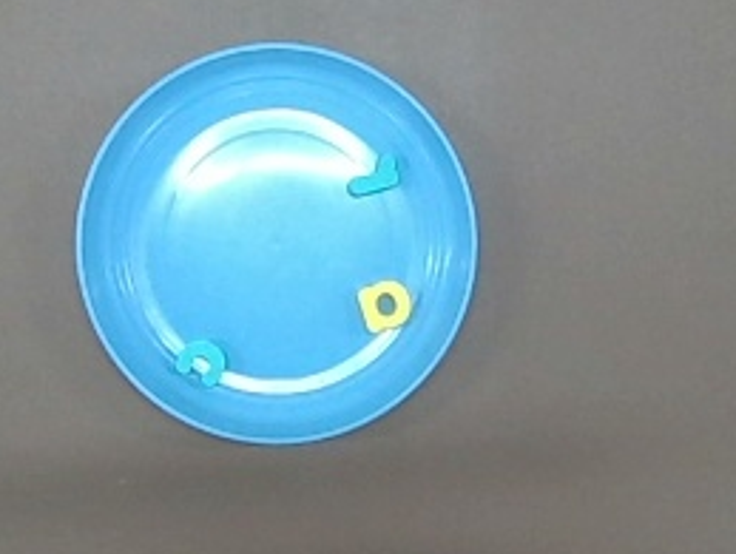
> Is a blue plate in the frame? Answer yes or no.
Yes.
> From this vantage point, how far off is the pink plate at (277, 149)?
Pink plate not visible.
> How far apart, point to point, are the spot at (663, 453) and the spot at (294, 515)?
About 19.8 centimeters.
> Let me know the depth of the spot at (467, 365).
About 57.8 centimeters.
